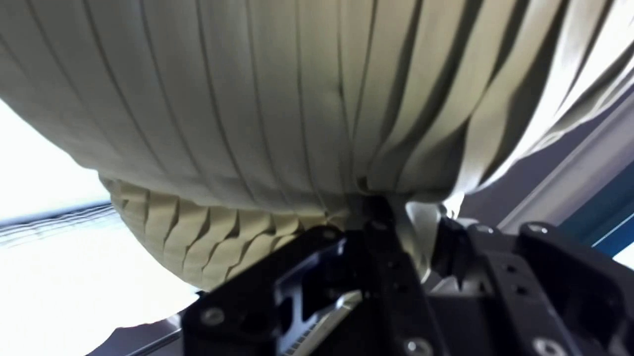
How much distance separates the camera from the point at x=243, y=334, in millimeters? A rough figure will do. 85 mm
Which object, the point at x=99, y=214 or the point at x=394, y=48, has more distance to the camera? the point at x=99, y=214
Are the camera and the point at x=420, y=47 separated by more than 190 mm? no
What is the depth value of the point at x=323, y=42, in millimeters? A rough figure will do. 102 mm
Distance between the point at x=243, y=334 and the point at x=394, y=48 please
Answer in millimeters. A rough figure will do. 83 mm
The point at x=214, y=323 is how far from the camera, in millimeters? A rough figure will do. 83 mm
